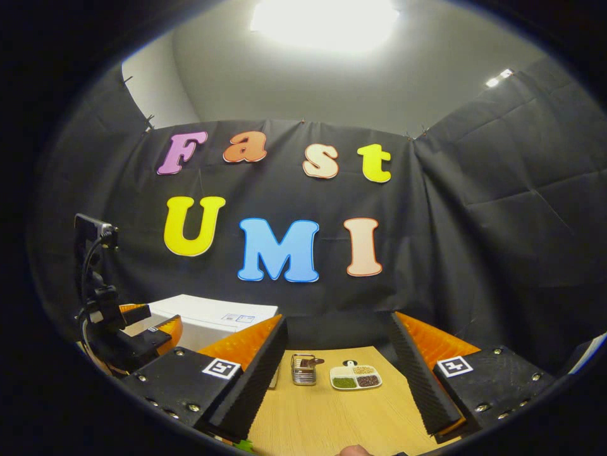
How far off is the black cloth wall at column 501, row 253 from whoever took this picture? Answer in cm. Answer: 45 centimetres
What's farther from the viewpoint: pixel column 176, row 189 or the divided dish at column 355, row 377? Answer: pixel column 176, row 189
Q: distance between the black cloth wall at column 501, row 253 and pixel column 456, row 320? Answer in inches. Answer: 14 inches
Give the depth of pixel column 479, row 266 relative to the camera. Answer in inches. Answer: 22 inches
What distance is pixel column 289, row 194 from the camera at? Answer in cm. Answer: 91 centimetres
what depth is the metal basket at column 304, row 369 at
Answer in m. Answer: 0.46 metres
